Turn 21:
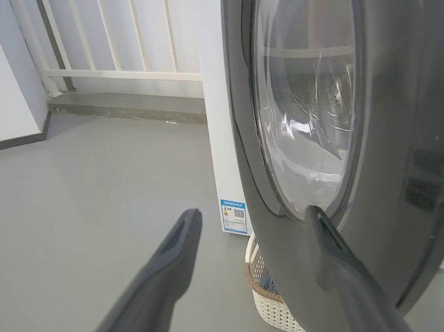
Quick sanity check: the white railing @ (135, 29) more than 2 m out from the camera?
no
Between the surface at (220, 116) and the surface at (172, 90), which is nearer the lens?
The surface at (220, 116) is in front.
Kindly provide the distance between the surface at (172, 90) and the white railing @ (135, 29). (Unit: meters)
Approximately 0.343 m.
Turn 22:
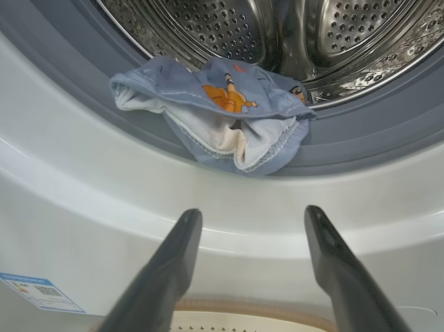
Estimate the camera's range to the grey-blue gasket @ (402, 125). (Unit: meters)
The depth is 0.160 m.
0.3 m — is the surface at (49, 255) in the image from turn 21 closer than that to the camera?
no
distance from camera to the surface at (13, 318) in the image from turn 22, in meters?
Close to 0.412 m.
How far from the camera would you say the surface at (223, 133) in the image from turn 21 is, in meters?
Looks like 0.564 m.
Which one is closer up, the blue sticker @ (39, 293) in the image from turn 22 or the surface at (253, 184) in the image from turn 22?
The nearer one is the surface at (253, 184) in the image from turn 22.
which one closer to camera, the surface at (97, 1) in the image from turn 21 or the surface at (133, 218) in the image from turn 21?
The surface at (133, 218) in the image from turn 21 is nearer.
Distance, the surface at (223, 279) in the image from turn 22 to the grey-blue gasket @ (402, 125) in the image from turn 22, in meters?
Looks like 0.212 m.
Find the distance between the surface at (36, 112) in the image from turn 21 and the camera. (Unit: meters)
I'd estimate 1.480 m.
